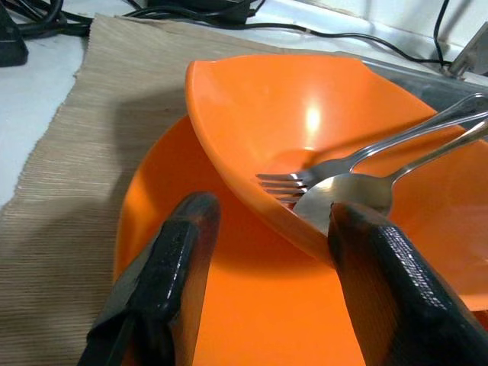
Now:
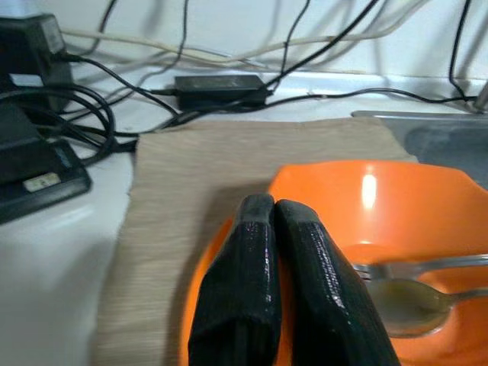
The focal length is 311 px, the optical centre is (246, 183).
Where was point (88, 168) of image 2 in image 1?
[25, 41]
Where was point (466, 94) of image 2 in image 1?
[444, 58]
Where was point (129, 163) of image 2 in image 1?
[79, 48]
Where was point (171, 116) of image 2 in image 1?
[134, 10]
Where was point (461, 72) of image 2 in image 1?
[444, 35]
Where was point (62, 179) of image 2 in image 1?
out of view
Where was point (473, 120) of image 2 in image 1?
[445, 82]
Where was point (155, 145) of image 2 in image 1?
[113, 31]
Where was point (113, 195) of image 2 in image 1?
[56, 75]
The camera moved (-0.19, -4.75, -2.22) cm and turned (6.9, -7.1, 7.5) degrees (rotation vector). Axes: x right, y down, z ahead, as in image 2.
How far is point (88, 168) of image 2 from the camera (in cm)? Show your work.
In image 1: (25, 41)
Lens distortion: small
Without the rotation = (25, 41) rotated by (-6.9, 7.1, -7.5) degrees = (73, 117)
Disparity in y = 117 - 168 = -51 px
Pixels from centre = 117 - 183 = -66 px
Depth = (focal length · move down - pixels from centre · move ahead) / disparity = (311 · (-4.75) - (-66) · (-2.22)) / (-51) = (-1477.25 - 146.52) / (-51) = -1623.77 / (-51) = 31.8 cm
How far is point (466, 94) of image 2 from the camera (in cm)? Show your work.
In image 1: (444, 58)
Lens distortion: small
Without the rotation = (444, 58) rotated by (-6.9, 7.1, -7.5) degrees = (475, 63)
Disparity in y = 63 - 94 = -31 px
Pixels from centre = 63 - 183 = -120 px
Depth = (focal length · move down - pixels from centre · move ahead) / disparity = (311 · (-4.75) - (-120) · (-2.22)) / (-31) = (-1477.25 - 266.4) / (-31) = -1743.65 / (-31) = 56.2 cm
